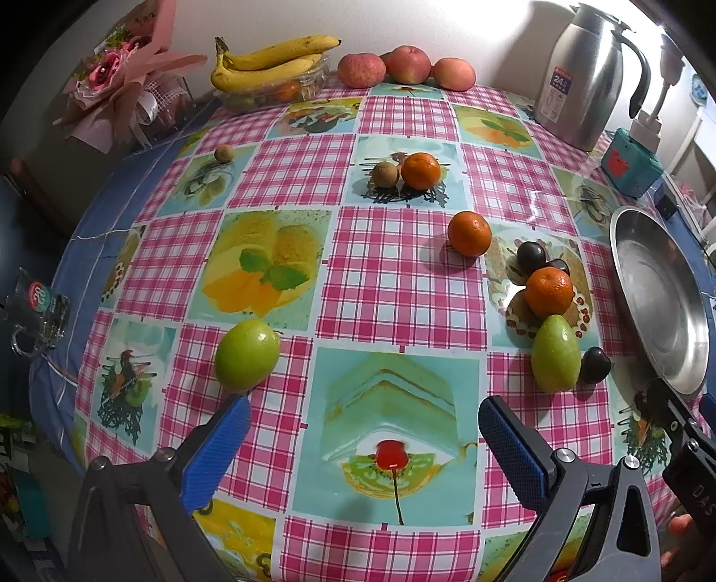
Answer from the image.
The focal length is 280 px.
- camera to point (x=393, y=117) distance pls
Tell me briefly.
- Estimated at 28.7 centimetres.
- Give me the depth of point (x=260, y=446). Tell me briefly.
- Around 15.8 centimetres.
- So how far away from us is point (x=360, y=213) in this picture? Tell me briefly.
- That's 23.1 centimetres.
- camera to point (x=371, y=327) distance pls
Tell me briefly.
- I'd estimate 19.1 centimetres.
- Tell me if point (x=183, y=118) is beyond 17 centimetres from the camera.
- yes
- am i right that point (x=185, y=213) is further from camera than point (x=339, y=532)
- yes
